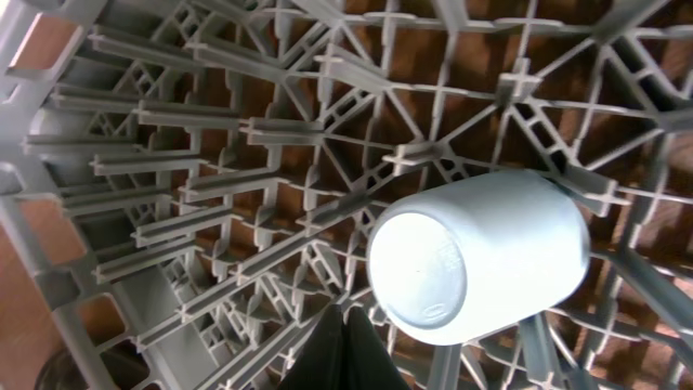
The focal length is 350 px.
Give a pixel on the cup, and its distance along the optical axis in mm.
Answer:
(475,255), 126 mm

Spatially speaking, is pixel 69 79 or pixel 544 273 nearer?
pixel 544 273

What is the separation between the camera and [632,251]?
0.599ft

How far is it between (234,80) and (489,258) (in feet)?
0.75

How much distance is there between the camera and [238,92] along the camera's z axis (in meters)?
0.27

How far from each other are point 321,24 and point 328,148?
0.270ft

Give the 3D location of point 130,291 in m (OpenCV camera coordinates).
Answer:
(-0.180, 0.083, 0.294)

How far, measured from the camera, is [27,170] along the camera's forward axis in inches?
11.27

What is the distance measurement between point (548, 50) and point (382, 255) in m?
0.15

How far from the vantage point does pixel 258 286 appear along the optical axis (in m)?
0.28

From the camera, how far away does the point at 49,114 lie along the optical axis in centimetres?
29.5

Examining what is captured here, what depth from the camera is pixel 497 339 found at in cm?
22.3

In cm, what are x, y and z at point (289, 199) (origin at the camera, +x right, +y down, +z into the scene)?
(-4.2, 0.5, 27.3)

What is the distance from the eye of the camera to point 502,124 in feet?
0.66

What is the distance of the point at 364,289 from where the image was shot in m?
0.25

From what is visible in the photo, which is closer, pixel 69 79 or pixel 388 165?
pixel 388 165

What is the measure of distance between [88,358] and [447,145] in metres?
0.29

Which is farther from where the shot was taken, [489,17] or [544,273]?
[489,17]
